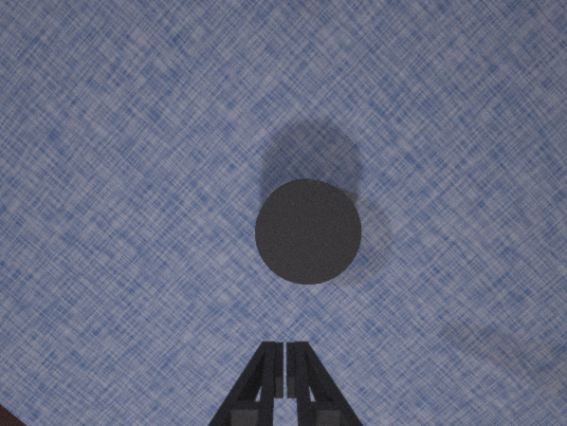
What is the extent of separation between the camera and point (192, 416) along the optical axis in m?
0.20

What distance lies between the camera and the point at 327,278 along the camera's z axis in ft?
0.53

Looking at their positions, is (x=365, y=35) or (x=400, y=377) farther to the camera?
(x=400, y=377)

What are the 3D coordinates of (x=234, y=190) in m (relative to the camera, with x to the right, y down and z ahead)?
(-0.028, -0.013, 0.178)

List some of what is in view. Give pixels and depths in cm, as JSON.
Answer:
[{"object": "cap", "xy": [308, 231], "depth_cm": 15.9}]

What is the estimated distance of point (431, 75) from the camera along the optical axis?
170mm

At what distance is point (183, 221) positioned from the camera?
7.10 inches

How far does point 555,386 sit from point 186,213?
24.5cm

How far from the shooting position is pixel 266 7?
0.17 m

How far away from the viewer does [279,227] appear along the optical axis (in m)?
0.16

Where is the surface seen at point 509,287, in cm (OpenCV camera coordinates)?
(13.1, 4.4, 18.4)

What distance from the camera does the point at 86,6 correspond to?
0.17 meters

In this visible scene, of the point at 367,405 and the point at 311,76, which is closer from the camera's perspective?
the point at 311,76

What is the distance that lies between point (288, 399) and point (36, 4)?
26.5 cm

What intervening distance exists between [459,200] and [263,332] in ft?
0.45

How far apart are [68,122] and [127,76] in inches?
1.67

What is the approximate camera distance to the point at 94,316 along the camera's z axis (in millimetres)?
188

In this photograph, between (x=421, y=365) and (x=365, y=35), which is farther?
(x=421, y=365)
